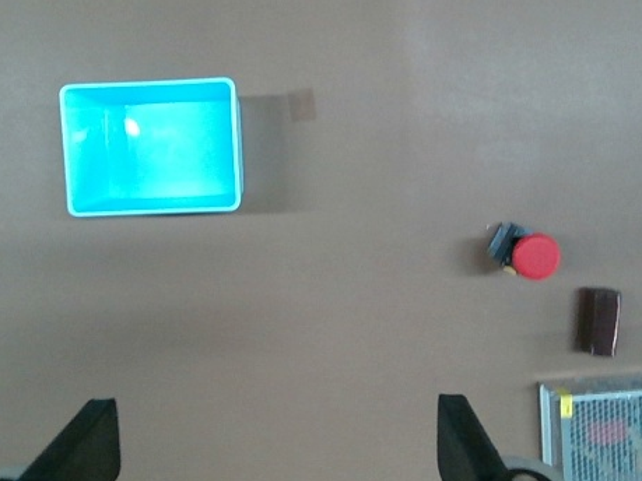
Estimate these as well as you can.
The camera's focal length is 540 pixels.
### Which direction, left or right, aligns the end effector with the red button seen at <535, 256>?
Right

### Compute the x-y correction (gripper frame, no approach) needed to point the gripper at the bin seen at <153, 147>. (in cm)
14.3 cm left; 8.5 cm up

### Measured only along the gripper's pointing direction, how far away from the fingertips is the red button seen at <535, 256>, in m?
0.280 m

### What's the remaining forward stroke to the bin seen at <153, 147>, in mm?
356 mm

